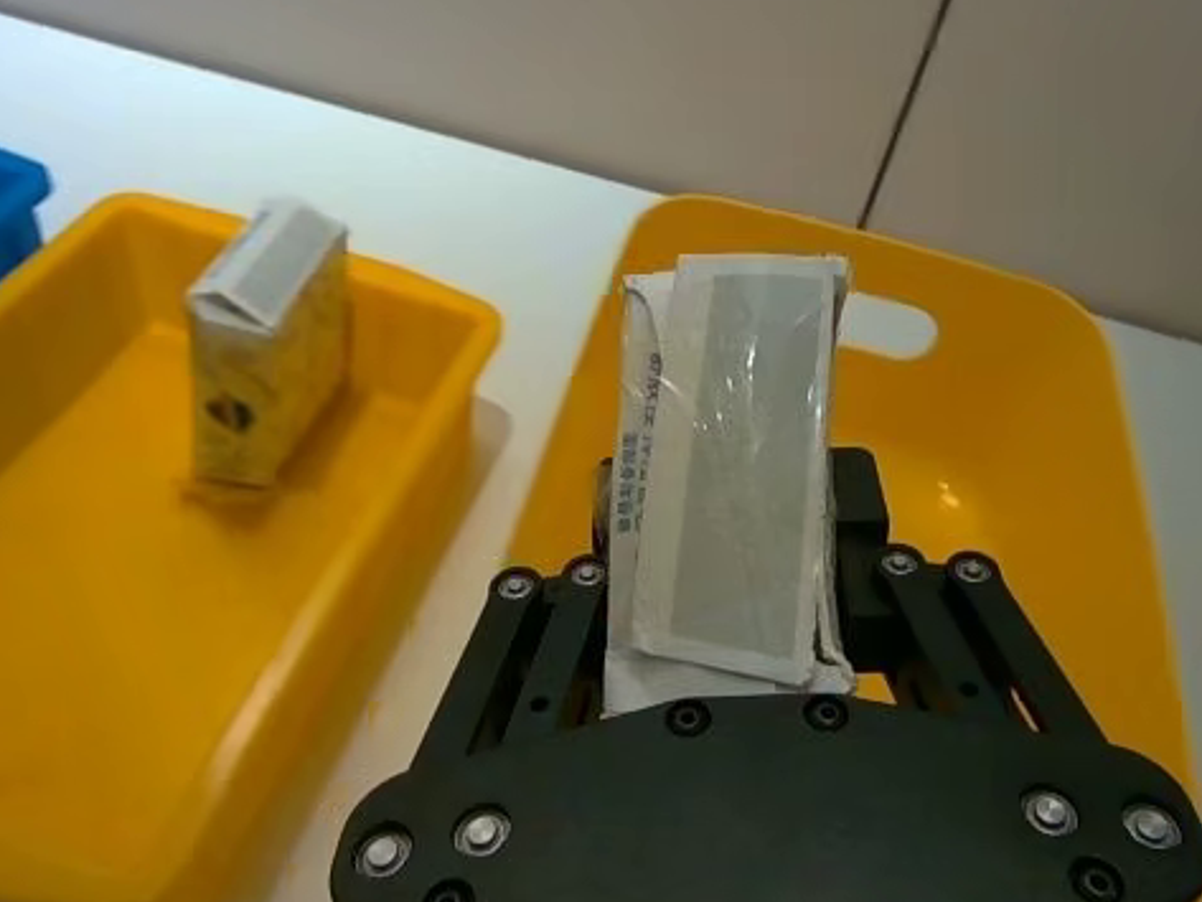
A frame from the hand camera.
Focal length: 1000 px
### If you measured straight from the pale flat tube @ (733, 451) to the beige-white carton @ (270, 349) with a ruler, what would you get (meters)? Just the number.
0.253

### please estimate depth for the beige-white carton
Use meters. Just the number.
0.347

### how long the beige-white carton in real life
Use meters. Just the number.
0.115

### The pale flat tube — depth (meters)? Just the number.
0.147

